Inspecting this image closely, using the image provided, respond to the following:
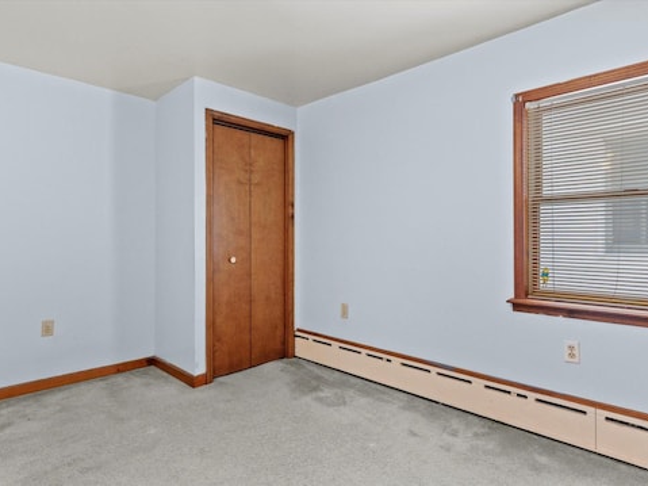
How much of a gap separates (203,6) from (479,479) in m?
2.73

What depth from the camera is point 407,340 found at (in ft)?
9.76

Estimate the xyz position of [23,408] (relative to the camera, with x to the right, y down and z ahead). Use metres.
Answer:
(-1.96, 1.07, 2.66)

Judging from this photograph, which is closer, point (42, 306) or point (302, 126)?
point (42, 306)

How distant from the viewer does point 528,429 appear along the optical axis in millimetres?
2342

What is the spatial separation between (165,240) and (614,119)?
10.5 feet

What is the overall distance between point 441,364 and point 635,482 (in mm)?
1120

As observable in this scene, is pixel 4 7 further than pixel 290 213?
No

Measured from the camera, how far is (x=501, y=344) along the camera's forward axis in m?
2.48

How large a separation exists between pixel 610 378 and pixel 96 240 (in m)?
3.58

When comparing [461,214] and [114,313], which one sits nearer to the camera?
[461,214]

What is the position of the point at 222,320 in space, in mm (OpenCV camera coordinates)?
(-832, 631, 3361)

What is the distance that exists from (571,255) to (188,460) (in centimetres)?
229

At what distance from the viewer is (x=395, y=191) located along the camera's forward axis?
10.0 ft

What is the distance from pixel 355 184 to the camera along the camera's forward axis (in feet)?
11.0

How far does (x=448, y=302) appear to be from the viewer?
273cm

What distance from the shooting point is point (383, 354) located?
10.2 feet

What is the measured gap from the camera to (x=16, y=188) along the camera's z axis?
9.56 ft

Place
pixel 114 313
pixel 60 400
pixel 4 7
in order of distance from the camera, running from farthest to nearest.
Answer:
1. pixel 114 313
2. pixel 60 400
3. pixel 4 7

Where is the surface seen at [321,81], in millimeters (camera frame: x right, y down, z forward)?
(-22, -1265, 3226)

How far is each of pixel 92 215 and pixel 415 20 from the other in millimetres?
2760

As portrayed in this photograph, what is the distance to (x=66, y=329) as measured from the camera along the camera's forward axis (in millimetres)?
3141

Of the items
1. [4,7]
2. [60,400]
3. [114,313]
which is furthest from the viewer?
[114,313]
